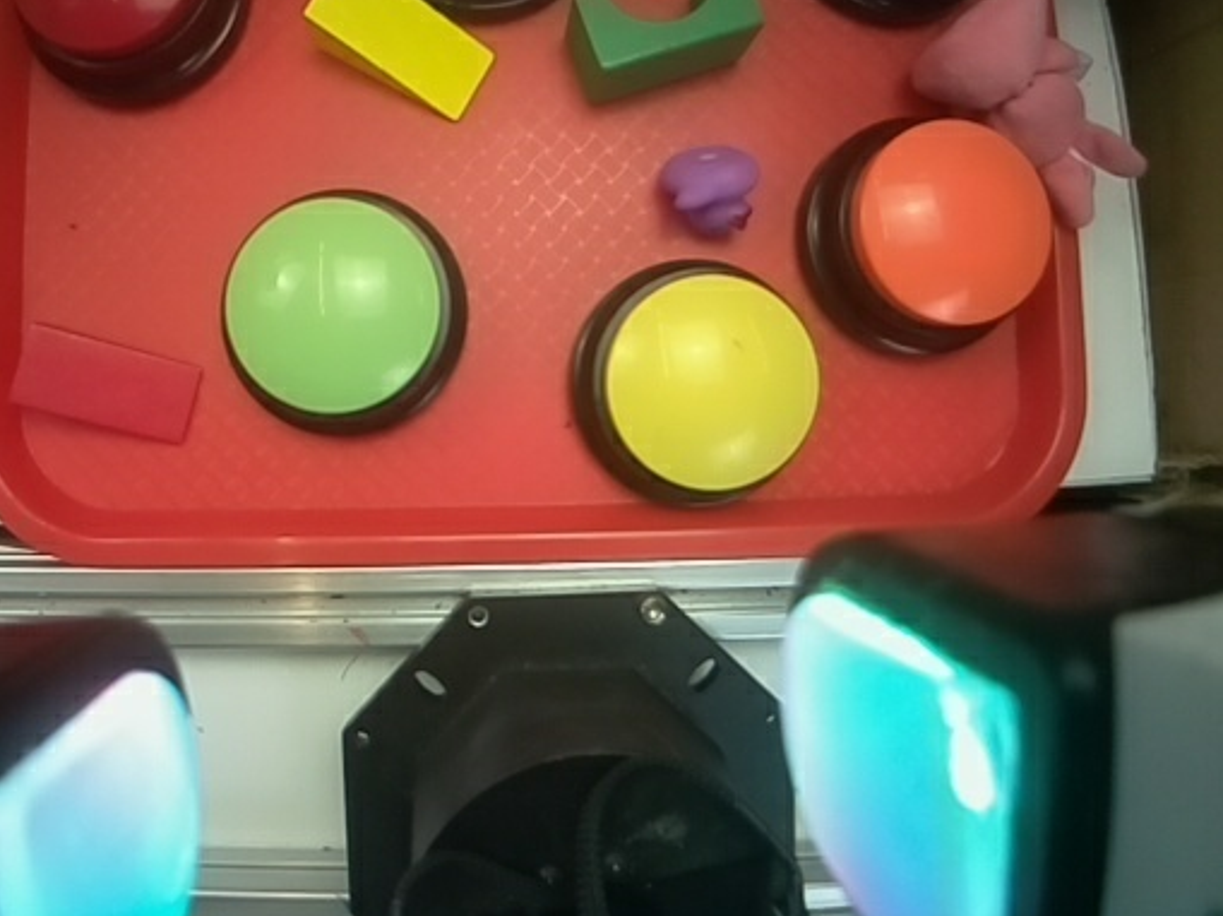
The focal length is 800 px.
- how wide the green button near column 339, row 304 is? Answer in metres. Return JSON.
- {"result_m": 0.079}
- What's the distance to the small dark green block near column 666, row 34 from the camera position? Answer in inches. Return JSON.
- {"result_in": 10.4}
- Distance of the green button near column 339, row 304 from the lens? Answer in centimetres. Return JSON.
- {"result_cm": 25.5}
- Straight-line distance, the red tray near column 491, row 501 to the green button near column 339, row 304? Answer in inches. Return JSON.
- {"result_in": 3.5}
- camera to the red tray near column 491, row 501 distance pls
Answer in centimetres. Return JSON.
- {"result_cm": 28.8}
